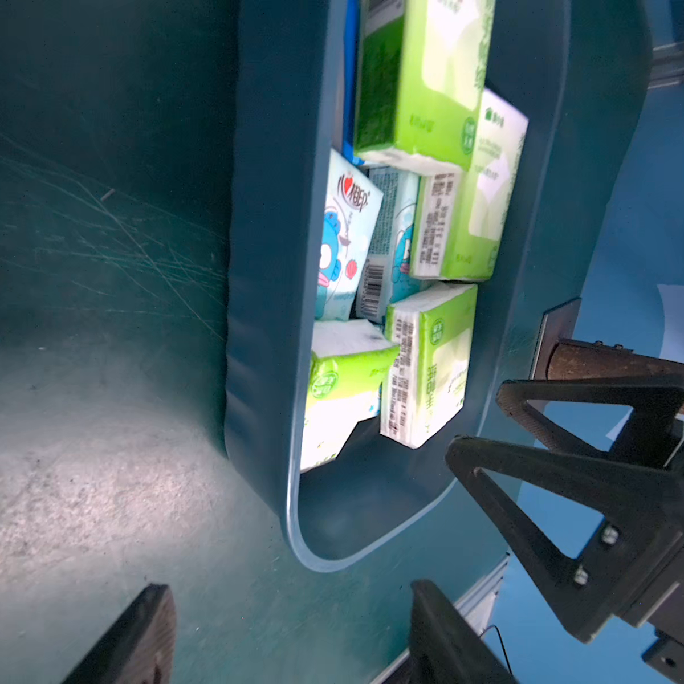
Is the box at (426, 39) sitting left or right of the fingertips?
right
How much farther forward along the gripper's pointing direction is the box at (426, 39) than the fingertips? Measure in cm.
10.5
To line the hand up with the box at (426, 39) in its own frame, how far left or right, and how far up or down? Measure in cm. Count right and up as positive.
4.7, 12.3
